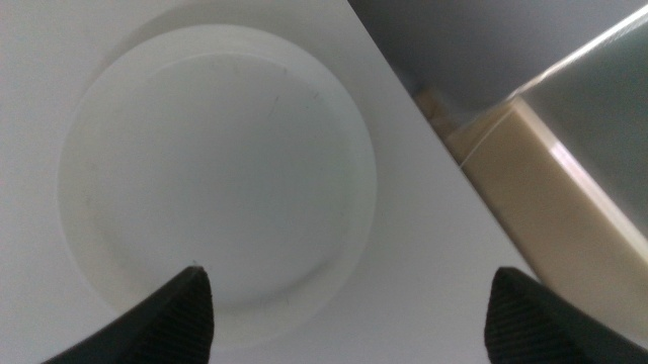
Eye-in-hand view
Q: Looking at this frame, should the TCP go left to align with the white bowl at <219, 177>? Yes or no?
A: Yes.
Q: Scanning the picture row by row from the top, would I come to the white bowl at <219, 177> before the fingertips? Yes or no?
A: Yes.
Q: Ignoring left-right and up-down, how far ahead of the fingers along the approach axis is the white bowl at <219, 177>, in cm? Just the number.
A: 15.8
